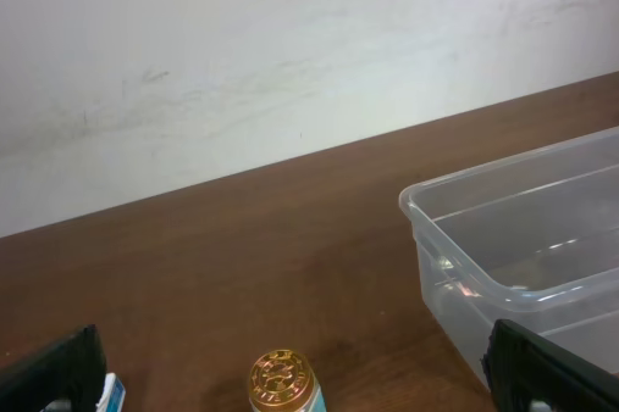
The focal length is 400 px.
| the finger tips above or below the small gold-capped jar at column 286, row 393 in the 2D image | above |
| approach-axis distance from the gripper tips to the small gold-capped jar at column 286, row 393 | 79mm |
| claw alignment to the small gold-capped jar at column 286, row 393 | 7mm to the left, then 118mm down |
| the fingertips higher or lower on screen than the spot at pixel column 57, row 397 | higher |
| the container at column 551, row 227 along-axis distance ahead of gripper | 225mm |
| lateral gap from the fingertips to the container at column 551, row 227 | 216mm to the right |
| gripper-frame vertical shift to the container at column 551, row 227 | 96mm down |
